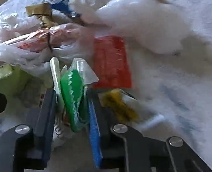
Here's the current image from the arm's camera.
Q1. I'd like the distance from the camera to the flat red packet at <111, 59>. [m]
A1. 0.164 meters

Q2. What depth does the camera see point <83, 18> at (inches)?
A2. 6.8 inches

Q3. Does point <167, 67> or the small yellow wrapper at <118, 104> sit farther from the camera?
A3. point <167, 67>

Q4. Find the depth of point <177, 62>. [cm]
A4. 16.9 centimeters

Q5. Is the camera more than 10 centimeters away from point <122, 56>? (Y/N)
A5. Y

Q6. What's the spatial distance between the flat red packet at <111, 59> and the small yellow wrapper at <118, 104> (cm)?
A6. 4.3 centimeters

